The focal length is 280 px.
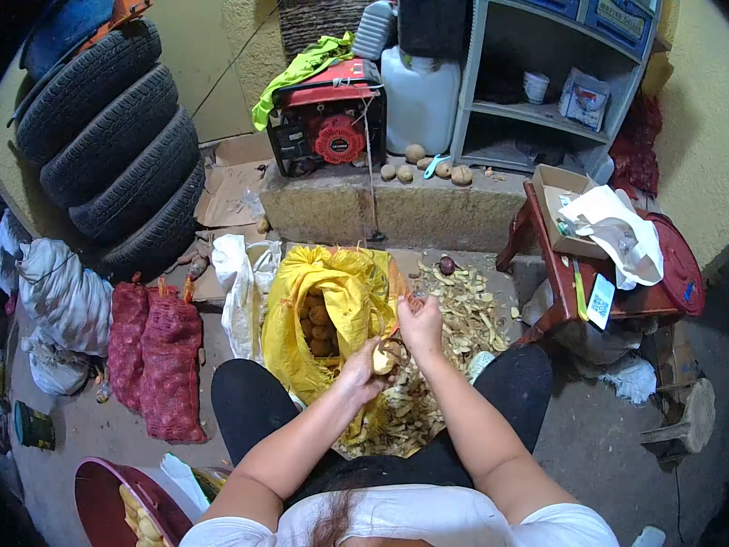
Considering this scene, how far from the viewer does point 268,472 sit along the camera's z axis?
11.00 inches

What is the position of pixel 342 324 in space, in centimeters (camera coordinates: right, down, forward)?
(-3.9, 8.8, 48.2)

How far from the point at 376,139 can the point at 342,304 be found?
1.985 ft

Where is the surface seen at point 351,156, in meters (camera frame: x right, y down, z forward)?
(-0.045, -0.377, 0.853)

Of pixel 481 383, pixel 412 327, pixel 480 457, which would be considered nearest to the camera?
pixel 480 457

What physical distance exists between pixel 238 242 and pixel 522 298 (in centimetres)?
103.8

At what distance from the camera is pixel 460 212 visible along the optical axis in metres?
0.918

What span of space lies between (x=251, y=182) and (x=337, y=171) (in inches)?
20.96

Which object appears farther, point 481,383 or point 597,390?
point 597,390

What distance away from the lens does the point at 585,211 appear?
1.896 feet

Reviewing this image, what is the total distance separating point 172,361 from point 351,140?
37.81 inches

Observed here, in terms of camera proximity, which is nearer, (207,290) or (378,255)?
(378,255)

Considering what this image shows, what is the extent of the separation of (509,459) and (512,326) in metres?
0.733

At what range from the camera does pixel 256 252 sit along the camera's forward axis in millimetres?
890

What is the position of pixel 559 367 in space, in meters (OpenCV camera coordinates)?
(0.670, 0.327, 0.757)

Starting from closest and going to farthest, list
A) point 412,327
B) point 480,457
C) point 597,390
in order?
point 480,457, point 412,327, point 597,390

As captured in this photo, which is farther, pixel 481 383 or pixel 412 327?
pixel 481 383

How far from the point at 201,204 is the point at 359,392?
1070 millimetres

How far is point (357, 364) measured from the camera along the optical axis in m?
0.388

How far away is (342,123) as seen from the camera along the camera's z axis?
759mm

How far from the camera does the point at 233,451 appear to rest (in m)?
0.372

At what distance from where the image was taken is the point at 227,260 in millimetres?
751

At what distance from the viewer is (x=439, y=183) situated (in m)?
0.845
